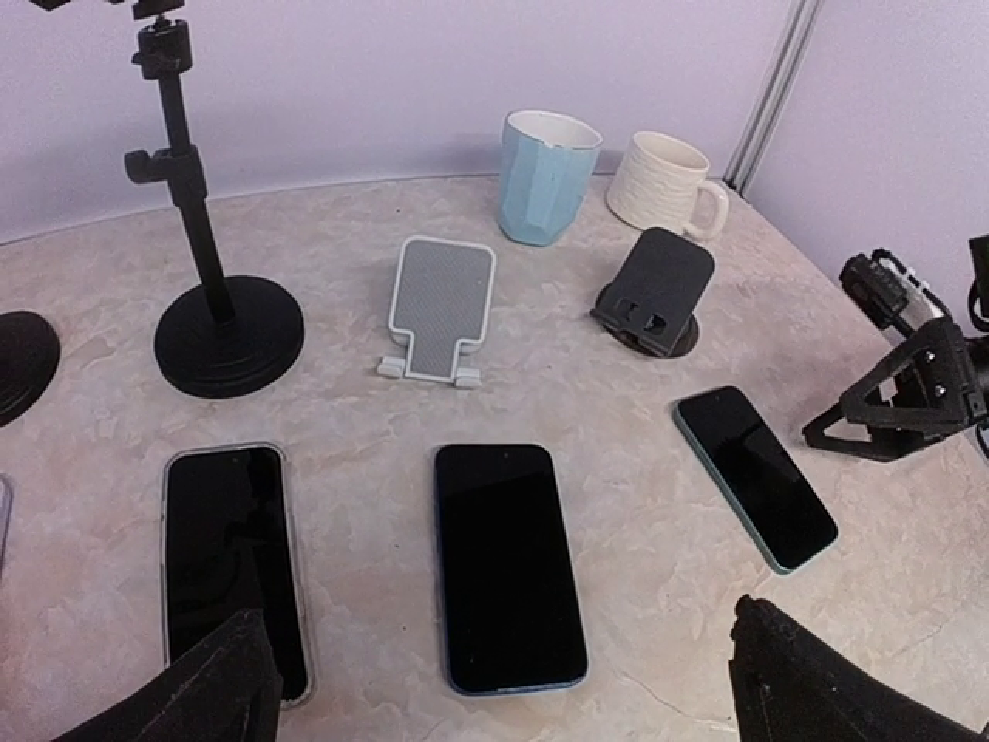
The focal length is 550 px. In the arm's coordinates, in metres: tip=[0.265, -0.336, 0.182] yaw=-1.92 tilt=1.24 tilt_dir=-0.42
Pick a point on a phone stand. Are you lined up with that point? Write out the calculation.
Phone stand: pixel (646, 305)
Going straight down, the gripper lands at: (429, 735)
Error right in the image: about 0.150 m
Error up in the image: about 0.298 m
Image right, in the arm's axes = (cos(yaw), sin(yaw)) = (cos(-1.92), sin(-1.92)) = (-0.342, -0.940)
Image up, in the arm's axes = (-sin(yaw), cos(yaw)) = (0.940, -0.342)
Move = error right * image right + error up * image up = 0.150 * (-0.342, -0.940) + 0.298 * (0.940, -0.342) = (0.229, -0.243) m
Target = tip + move = (0.265, -0.336) + (0.229, -0.243) = (0.494, -0.579) m
Distance to move = sqrt(0.229^2 + (-0.243)^2) = 0.334 m
Lined up (within 0.02 m)? 0.334 >= 0.02, so no
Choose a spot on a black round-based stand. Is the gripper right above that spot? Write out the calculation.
Black round-based stand: pixel (28, 340)
Going straight down, the gripper lands at: (429, 735)
Error right in the image: about -0.326 m
Error up in the image: about 0.206 m
Image right, in the arm's axes = (cos(yaw), sin(yaw)) = (cos(-1.92), sin(-1.92)) = (-0.342, -0.940)
Image up, in the arm's axes = (-sin(yaw), cos(yaw)) = (0.940, -0.342)
Move = error right * image right + error up * image up = -0.326 * (-0.342, -0.940) + 0.206 * (0.940, -0.342) = (0.305, 0.236) m
Target = tip + move = (0.265, -0.336) + (0.305, 0.236) = (0.570, -0.100) m
Distance to move = sqrt(0.305^2 + 0.236^2) = 0.386 m
Lined up (within 0.02 m)? 0.386 >= 0.02, so no
